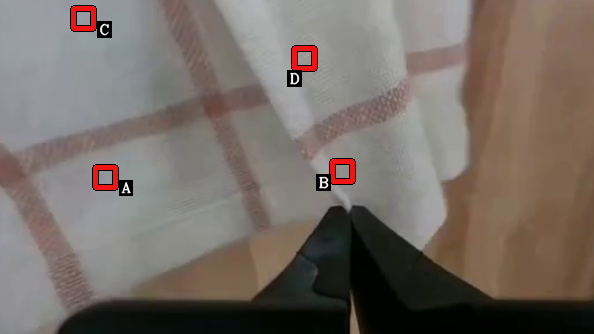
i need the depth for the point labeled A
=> 4.5 inches.
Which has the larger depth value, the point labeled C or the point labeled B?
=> The point labeled B.
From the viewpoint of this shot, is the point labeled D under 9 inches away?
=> Yes.
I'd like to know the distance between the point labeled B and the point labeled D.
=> 1.6 inches.
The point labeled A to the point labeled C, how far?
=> 1.8 inches.
